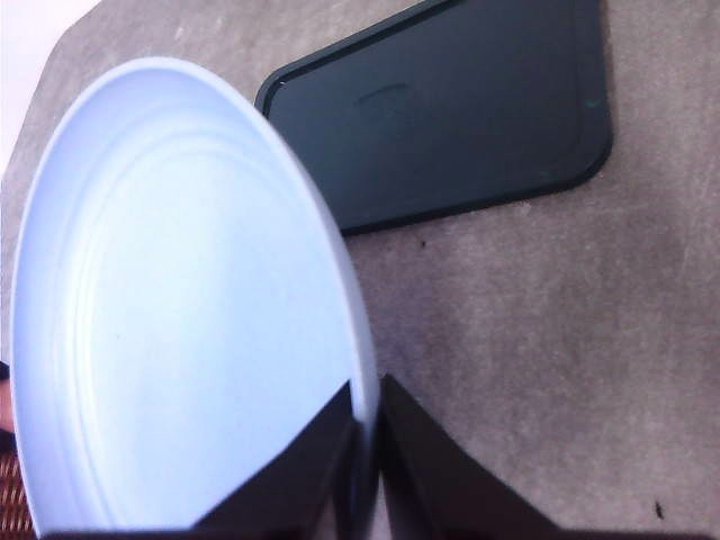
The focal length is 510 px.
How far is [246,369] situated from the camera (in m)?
0.163

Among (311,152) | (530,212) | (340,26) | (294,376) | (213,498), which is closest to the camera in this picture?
(294,376)

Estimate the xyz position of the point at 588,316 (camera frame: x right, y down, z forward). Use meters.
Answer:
(0.096, 0.021, 0.224)

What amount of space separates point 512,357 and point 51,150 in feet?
0.688

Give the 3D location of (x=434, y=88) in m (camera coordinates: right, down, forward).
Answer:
(0.040, -0.110, 0.312)

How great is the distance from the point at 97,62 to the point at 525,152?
68.7 cm

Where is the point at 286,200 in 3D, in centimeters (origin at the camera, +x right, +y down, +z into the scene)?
(-2.3, -1.9, 14.1)

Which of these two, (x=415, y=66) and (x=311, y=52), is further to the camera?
(x=311, y=52)

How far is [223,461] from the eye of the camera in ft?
0.556

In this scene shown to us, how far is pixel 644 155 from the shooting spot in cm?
23.3

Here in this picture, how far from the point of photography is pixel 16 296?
0.218 m

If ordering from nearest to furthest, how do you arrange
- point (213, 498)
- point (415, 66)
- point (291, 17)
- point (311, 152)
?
point (213, 498) < point (415, 66) < point (311, 152) < point (291, 17)

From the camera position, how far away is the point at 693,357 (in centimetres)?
19.7

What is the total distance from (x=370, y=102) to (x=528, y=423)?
0.737ft

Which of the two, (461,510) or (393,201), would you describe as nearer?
(461,510)

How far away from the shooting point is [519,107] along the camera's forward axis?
0.899 feet

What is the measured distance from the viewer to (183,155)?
0.172 meters

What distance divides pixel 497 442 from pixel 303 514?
0.593ft

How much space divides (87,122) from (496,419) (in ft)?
0.672

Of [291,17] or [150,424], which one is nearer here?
[150,424]

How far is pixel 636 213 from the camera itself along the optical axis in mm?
227

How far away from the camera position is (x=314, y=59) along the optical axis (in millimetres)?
392

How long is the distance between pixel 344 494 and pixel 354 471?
10mm
